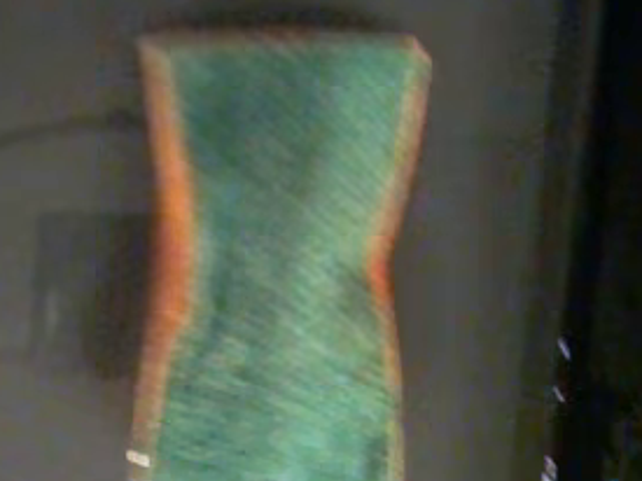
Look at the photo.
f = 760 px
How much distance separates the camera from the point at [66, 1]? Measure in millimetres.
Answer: 161 millimetres
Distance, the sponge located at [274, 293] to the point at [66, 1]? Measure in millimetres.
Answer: 79 millimetres
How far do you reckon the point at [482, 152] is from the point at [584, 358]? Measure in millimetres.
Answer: 53 millimetres
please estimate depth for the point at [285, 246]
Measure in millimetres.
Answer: 150 millimetres
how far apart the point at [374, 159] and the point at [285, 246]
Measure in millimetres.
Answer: 24 millimetres
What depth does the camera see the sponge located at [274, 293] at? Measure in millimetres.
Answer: 152 millimetres
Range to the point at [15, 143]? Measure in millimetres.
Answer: 164 millimetres
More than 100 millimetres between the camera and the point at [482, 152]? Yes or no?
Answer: Yes
